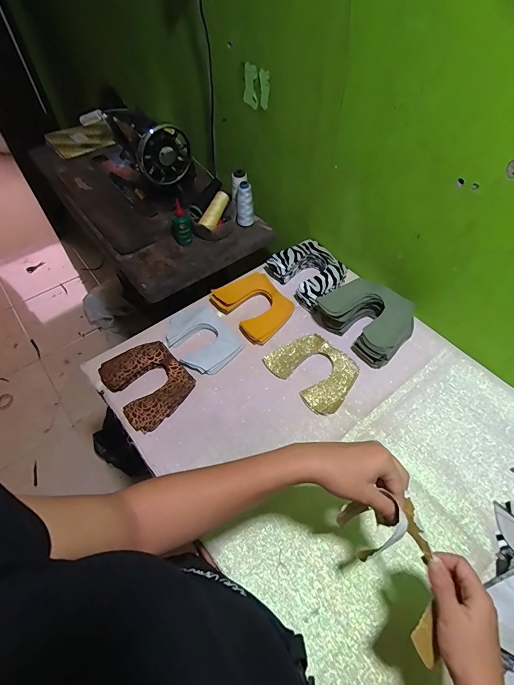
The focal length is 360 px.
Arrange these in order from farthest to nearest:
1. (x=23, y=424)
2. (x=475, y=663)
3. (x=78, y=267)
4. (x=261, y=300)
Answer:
(x=78, y=267) > (x=23, y=424) > (x=261, y=300) > (x=475, y=663)

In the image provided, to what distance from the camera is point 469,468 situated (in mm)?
596

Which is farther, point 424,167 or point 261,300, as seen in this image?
point 261,300

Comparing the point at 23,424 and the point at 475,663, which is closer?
the point at 475,663

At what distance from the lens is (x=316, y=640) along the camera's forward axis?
0.468 meters

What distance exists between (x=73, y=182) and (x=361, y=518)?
3.681ft

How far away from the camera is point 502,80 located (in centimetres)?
47.9

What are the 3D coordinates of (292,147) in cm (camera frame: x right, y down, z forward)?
(8.4, -45.8, 85.0)

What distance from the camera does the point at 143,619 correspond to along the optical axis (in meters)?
0.267

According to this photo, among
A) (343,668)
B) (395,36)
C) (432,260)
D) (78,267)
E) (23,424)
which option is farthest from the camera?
(78,267)

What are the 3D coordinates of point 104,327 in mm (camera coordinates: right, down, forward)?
(-741, -73, 1762)

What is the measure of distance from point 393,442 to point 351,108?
61.1 centimetres

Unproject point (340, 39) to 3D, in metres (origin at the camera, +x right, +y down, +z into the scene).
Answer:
(0.145, -0.525, 0.627)

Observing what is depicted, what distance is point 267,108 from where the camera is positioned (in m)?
0.847

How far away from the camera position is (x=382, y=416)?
0.652 m

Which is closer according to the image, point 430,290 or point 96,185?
point 430,290

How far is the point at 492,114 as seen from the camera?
503 mm

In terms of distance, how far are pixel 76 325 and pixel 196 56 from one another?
48.87 inches

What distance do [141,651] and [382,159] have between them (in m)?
0.768

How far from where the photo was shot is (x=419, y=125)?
59.6 cm

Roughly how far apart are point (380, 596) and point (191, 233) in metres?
0.833

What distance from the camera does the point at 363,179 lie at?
0.731 m

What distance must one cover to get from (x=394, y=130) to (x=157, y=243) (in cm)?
60.7
